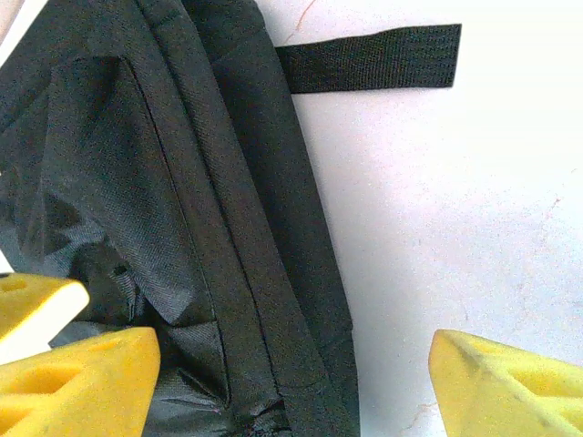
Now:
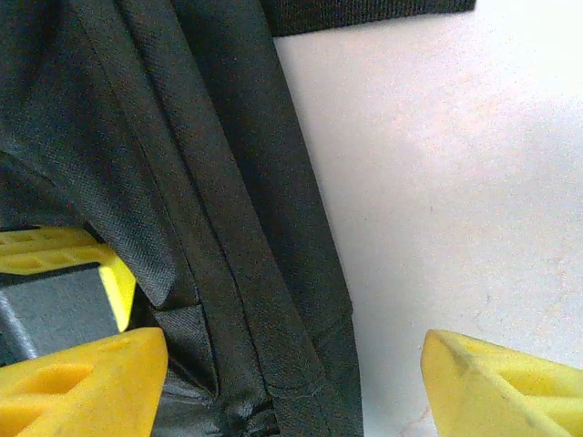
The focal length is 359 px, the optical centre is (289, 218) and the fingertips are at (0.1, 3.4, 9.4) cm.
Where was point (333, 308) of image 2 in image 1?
[335, 324]
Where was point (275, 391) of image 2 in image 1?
[286, 391]
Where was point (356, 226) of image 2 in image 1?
[356, 254]
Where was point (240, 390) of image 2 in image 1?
[252, 394]
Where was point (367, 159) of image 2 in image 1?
[366, 198]
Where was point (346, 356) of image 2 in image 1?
[347, 367]
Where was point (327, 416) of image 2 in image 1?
[330, 416]
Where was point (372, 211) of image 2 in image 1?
[369, 242]
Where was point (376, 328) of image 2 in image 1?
[373, 343]
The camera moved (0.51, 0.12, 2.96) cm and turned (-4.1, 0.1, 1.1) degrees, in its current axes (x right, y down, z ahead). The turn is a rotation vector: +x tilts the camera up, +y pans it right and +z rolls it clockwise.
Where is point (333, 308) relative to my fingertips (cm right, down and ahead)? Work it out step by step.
In image 1: (335, 324)
Lens distortion: small
Corrected for the turn = (335, 324) rotated by (4.1, -0.1, -1.1) degrees = (335, 296)
Shift in y = 296 - 308 = -12 px
Pixels from centre = 296 - 218 = 78 px
Depth = (focal length · move down - pixels from centre · move ahead) / shift = (359 · 0.12 - 78 · 2.96) / (-12) = (43.08 - 230.88) / (-12) = -187.8 / (-12) = 15.7 cm
Right of the camera = (x - centre x) · depth / focal length = (333 - 289) · 15.7 / 359 = 1.9 cm
Down from the camera = (y - centre y) · depth / focal length = (308 - 218) · 15.7 / 359 = 3.9 cm
From the fingertips = (right, down, depth) - fingertips = (1.9, 3.9, 15.7) - (0.1, 3.4, 9.4) = (1.8, 0.5, 6.3) cm
Would closing now pinch that exact spot? no
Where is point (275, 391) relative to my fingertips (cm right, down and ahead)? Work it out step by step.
In image 1: (286, 391)
Lens distortion: small
Corrected for the turn = (286, 391) rotated by (4.1, -0.1, -1.1) degrees = (288, 360)
Shift in y = 360 - 391 = -31 px
Pixels from centre = 360 - 218 = 142 px
Depth = (focal length · move down - pixels from centre · move ahead) / shift = (359 · 0.12 - 142 · 2.96) / (-31) = (43.08 - 420.32) / (-31) = -377.24 / (-31) = 12.2 cm
Right of the camera = (x - centre x) · depth / focal length = (275 - 289) · 12.2 / 359 = -0.5 cm
Down from the camera = (y - centre y) · depth / focal length = (391 - 218) · 12.2 / 359 = 5.9 cm
From the fingertips = (right, down, depth) - fingertips = (-0.5, 5.9, 12.2) - (0.1, 3.4, 9.4) = (-0.6, 2.5, 2.8) cm
Would closing now pinch that exact spot? no
